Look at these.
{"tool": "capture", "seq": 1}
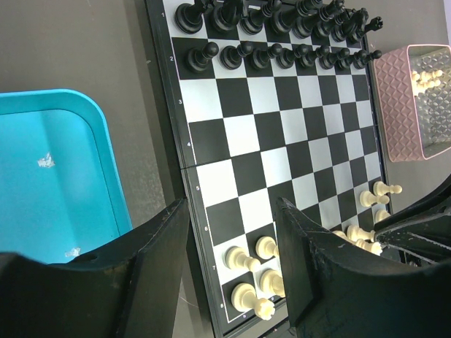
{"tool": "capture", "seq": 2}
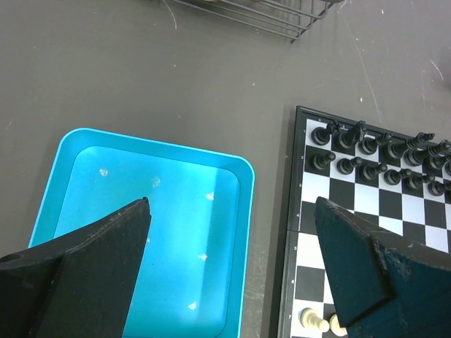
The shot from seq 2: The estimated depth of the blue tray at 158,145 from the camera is 28 cm.
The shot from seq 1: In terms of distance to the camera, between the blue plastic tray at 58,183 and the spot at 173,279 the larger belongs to the blue plastic tray at 58,183.
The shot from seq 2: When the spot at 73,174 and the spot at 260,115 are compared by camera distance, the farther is the spot at 260,115.
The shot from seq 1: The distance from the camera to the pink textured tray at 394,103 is 43 cm.
